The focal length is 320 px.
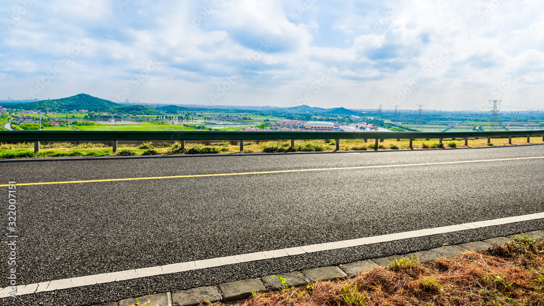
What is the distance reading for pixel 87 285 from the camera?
239cm

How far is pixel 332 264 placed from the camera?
280 centimetres

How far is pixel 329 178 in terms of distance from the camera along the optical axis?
648cm

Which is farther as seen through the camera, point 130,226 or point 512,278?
point 130,226

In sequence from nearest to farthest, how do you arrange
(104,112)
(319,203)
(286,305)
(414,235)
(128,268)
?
1. (286,305)
2. (128,268)
3. (414,235)
4. (319,203)
5. (104,112)

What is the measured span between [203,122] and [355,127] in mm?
6719

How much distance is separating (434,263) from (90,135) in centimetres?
1013

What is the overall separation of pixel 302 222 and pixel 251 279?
4.79ft

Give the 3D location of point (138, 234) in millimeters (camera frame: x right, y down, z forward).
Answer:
(-1409, 861, 3389)

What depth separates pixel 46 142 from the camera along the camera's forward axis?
13852 millimetres

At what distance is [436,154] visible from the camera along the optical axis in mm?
11289

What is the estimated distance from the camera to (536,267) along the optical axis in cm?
264

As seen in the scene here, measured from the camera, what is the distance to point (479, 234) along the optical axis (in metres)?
3.51

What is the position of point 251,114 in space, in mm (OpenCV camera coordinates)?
(-1378, -2506, 21141)

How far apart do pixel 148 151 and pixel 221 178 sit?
4.60m

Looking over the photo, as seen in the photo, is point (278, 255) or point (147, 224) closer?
point (278, 255)

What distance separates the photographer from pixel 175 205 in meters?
4.43

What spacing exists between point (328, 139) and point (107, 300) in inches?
587

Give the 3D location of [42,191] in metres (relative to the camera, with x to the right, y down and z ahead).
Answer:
(-3.59, 0.60, 5.03)

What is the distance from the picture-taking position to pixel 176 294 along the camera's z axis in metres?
2.29

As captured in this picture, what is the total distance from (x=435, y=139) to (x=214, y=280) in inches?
894

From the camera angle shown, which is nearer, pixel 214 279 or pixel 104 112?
pixel 214 279

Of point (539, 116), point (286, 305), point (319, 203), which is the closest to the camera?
point (286, 305)
